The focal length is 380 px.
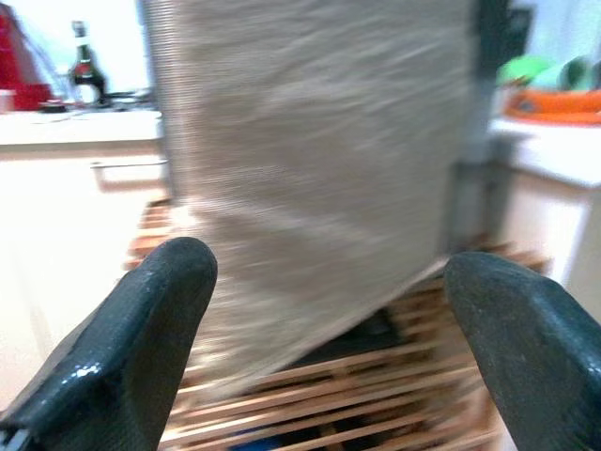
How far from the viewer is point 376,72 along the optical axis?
0.320m

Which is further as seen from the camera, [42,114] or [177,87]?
[42,114]

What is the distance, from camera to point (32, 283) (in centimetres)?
81.4

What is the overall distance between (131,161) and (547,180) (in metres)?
0.751

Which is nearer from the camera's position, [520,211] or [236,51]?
[236,51]

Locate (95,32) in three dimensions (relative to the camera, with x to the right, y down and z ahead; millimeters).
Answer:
(-555, -523, 985)

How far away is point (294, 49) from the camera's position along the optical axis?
279 mm

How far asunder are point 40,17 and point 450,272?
4.096 ft

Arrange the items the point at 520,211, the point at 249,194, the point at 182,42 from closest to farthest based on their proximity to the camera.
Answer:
the point at 182,42 → the point at 249,194 → the point at 520,211

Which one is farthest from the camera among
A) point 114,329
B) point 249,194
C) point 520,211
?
point 520,211

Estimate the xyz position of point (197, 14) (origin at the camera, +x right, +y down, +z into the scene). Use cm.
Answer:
(-7.1, -14.2, 24.7)

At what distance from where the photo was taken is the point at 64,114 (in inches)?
36.43

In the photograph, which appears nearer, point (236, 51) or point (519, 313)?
point (519, 313)

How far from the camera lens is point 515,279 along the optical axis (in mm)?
75

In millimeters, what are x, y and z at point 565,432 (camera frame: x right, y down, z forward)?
(43, 33, 62)

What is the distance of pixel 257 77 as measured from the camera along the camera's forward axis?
26.7 cm

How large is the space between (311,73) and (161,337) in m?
0.262

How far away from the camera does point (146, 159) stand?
80.1cm

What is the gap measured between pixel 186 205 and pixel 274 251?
0.268 feet

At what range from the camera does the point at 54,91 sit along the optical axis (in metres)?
1.004

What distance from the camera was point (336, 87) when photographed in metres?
0.302

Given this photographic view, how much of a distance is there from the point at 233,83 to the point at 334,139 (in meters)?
0.095

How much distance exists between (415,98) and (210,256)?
1.015ft
